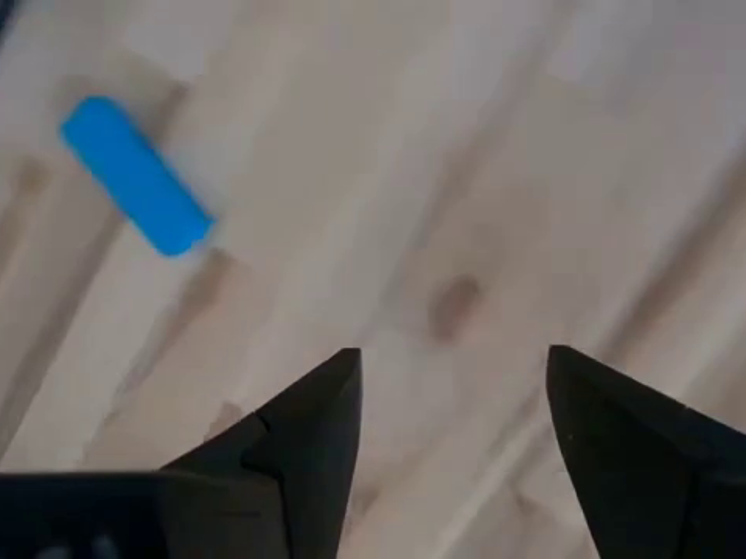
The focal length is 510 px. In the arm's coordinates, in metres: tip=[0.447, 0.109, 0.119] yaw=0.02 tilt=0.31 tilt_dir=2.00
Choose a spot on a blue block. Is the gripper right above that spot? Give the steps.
Blue block: pixel (114, 149)
Spot straight below the gripper: (470, 300)
Error right in the image ≈ -0.159 m
Error up in the image ≈ 0.067 m
Image right, in the arm's axes = (cos(yaw), sin(yaw)) = (cos(0.02), sin(0.02)) = (1.000, 0.020)
Image up, in the arm's axes = (-sin(yaw), cos(yaw)) = (-0.020, 1.000)
Move = error right × image right + error up × image up = -0.159 × (1.000, 0.020) + 0.067 × (-0.020, 1.000) = (-0.160, 0.064) m
Goal = tip + move = (0.447, 0.109) + (-0.160, 0.064) = (0.287, 0.173) m
Length of the move = √((-0.160)² + 0.064²) = 0.172 m
Lined up (within 0.02 m)? 0.172 ≥ 0.02, so no
